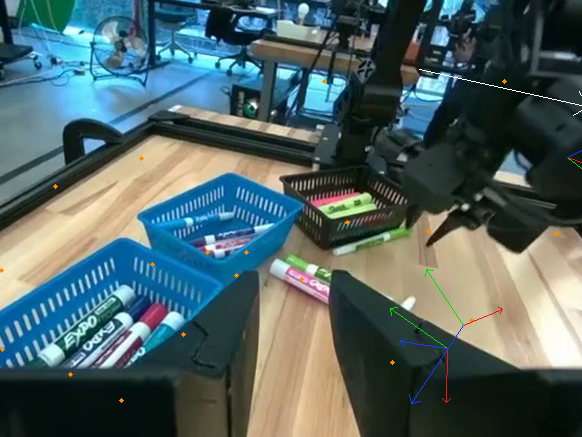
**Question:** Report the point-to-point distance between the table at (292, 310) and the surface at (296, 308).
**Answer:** 0.004 m.

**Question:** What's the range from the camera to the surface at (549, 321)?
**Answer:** 0.438 m.

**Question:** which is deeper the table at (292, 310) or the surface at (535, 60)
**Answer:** The table at (292, 310).

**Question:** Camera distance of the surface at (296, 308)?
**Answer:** 0.390 m.

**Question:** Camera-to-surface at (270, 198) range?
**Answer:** 0.472 m.

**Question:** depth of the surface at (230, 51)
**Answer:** 4.764 m.

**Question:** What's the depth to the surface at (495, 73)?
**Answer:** 0.341 m.

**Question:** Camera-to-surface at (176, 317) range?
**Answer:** 0.326 m.

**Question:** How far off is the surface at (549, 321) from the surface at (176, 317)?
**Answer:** 0.391 m.

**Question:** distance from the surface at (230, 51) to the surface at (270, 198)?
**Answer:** 4.794 m.

